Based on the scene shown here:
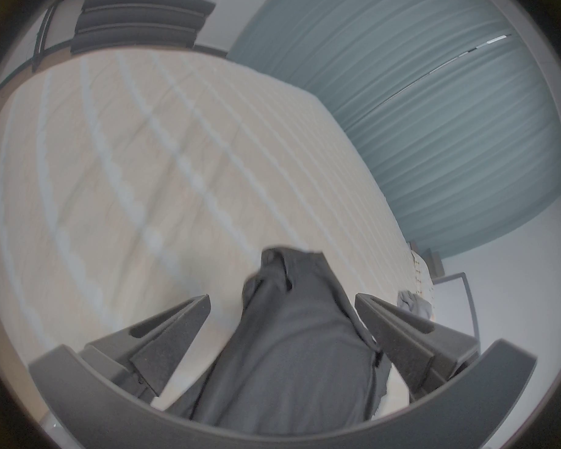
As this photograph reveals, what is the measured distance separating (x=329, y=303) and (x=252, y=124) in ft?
1.188

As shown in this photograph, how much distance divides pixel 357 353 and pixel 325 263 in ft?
0.669

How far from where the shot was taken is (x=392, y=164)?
113.6cm

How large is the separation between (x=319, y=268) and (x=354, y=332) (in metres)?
0.164

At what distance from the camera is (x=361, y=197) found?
569 mm

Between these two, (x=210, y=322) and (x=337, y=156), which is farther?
(x=337, y=156)

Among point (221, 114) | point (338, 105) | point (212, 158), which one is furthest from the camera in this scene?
point (338, 105)

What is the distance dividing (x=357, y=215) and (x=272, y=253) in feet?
1.221

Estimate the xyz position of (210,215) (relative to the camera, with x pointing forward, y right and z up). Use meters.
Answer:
(0.169, -0.079, 0.010)

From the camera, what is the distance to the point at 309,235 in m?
0.270

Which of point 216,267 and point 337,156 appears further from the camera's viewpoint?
point 337,156

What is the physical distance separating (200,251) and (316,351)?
210mm

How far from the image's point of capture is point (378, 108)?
0.953 m

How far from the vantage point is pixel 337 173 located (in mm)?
480

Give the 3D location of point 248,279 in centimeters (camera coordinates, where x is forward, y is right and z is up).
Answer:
(17.0, -3.5, -6.2)

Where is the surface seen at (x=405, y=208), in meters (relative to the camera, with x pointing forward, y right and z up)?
(1.253, 1.185, 0.148)

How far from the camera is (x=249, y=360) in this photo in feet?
0.433

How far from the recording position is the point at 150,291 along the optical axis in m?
0.107

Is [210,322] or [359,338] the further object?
[359,338]

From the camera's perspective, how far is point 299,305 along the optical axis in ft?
0.649

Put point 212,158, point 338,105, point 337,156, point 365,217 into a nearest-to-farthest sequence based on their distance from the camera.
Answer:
1. point 212,158
2. point 365,217
3. point 337,156
4. point 338,105

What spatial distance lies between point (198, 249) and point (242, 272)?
54 mm

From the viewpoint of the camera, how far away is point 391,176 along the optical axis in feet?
3.903
